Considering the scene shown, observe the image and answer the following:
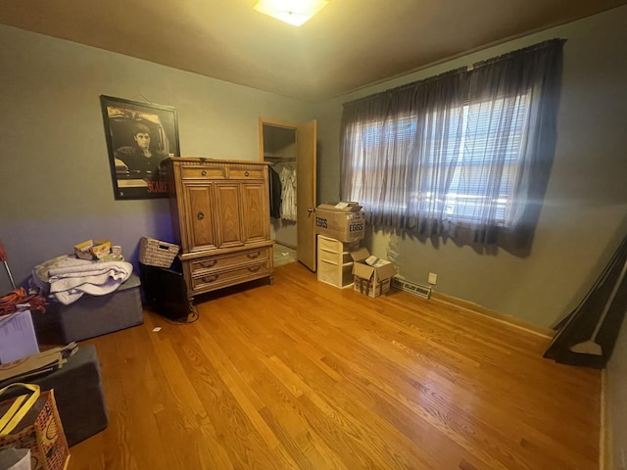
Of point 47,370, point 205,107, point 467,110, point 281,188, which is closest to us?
point 47,370

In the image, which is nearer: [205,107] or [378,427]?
[378,427]

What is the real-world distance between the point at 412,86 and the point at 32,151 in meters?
3.38

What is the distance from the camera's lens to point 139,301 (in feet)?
7.27

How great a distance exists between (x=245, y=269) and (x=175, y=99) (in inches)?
75.2

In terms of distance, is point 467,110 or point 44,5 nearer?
point 44,5

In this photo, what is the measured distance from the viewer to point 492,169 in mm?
2160

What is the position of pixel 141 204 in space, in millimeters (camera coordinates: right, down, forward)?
(-1724, -309, 2562)

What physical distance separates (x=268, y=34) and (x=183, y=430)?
265 cm

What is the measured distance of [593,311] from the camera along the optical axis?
1.74 meters

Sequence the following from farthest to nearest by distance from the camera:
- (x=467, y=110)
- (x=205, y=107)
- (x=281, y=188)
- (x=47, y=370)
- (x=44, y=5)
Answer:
(x=281, y=188)
(x=205, y=107)
(x=467, y=110)
(x=44, y=5)
(x=47, y=370)

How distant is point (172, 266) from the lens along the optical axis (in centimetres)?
267

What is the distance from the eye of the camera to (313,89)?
3.15 m

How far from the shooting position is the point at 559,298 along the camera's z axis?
6.64 ft

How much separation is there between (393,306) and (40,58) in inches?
144

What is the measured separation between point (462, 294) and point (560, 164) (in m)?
1.34

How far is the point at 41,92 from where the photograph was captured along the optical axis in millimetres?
2010

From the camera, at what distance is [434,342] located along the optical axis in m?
2.03

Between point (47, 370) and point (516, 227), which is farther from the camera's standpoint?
point (516, 227)

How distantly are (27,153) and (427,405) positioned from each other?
336cm

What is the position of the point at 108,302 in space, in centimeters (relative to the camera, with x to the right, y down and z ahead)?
(-168, 55, 209)

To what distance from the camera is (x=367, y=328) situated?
7.27ft

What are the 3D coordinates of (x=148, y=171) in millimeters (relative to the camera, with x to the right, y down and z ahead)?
(-1642, -629, 2543)
